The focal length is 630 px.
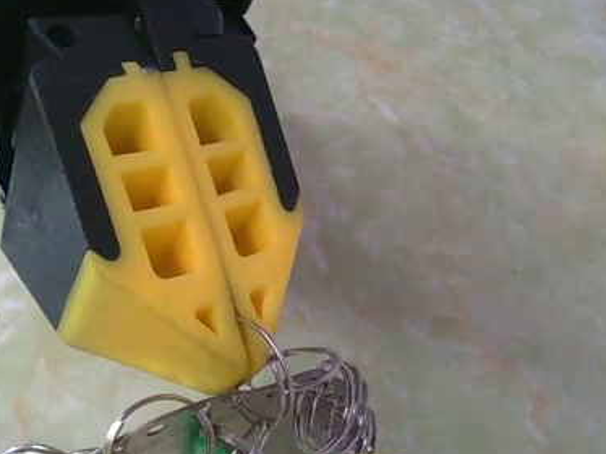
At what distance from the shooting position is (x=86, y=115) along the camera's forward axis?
4.42 inches

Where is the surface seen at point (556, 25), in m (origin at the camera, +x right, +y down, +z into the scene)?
(0.185, -0.149, 0.491)

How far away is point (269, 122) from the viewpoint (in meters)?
0.138

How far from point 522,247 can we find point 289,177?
10.56 inches

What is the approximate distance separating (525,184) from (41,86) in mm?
343

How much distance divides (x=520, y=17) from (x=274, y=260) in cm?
42.8

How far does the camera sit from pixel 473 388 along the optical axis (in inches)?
12.65

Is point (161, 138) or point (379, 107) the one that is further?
point (379, 107)

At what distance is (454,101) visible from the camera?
0.433 meters

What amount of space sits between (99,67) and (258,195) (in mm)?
41

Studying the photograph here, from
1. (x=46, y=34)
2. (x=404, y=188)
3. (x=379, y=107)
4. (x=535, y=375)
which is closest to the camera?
(x=46, y=34)

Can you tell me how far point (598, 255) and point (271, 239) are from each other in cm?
30.0

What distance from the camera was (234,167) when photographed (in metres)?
0.133

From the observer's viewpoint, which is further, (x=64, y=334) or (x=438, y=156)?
(x=438, y=156)

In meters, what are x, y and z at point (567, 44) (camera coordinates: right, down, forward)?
(0.189, -0.131, 0.479)

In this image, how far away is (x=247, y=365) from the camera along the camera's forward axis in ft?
0.406

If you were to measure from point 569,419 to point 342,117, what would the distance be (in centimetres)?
21.5

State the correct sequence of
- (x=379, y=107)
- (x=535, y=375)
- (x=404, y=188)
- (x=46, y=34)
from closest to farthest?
1. (x=46, y=34)
2. (x=535, y=375)
3. (x=404, y=188)
4. (x=379, y=107)

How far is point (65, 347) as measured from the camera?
302mm

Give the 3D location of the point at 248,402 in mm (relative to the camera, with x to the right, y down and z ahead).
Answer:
(-12, 38, 136)

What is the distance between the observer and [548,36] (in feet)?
1.583

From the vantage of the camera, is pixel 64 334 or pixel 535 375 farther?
pixel 535 375

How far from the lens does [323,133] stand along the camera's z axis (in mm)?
403
